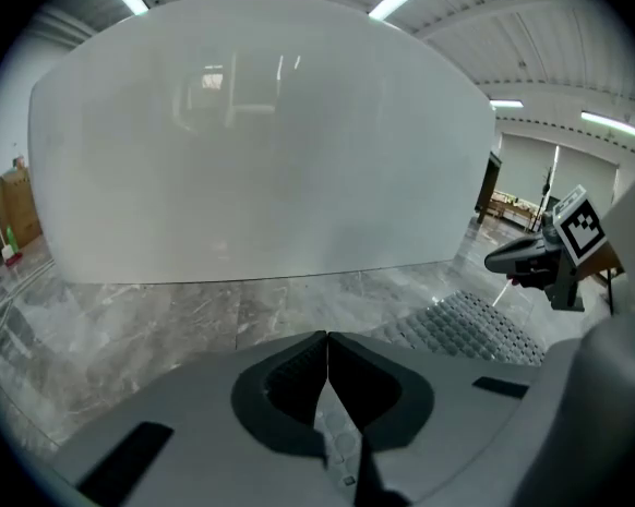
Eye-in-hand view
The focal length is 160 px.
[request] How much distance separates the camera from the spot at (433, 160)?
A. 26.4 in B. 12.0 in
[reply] B. 12.0 in
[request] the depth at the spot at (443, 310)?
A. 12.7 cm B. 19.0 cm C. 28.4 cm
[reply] C. 28.4 cm
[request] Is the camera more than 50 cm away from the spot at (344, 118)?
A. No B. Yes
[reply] A. No
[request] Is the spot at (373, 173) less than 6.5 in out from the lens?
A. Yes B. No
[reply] B. No
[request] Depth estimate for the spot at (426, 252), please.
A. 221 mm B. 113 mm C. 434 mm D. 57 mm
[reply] C. 434 mm
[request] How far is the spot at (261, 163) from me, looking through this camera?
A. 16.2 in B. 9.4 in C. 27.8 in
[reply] B. 9.4 in
